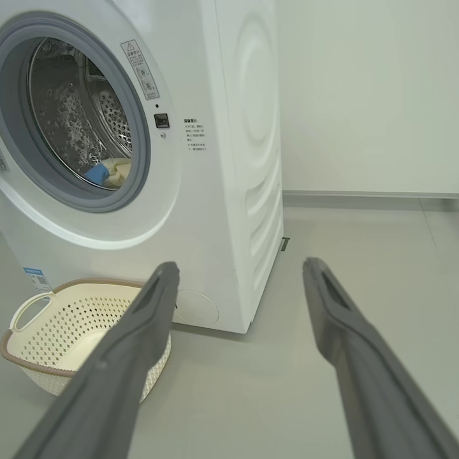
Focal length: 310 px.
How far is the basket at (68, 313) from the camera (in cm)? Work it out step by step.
Real size ≈ 23.0 cm
Endpoints: (23, 370), (96, 279)
Apparent size = √((96 - 23)² + (370 - 279)²) = 117 px
Distance = focal length × real size / apparent size = 310 × 23.0 / 117 = 60.9 cm
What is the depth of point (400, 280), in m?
0.818
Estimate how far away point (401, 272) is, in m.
0.843
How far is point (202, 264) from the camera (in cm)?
59.8
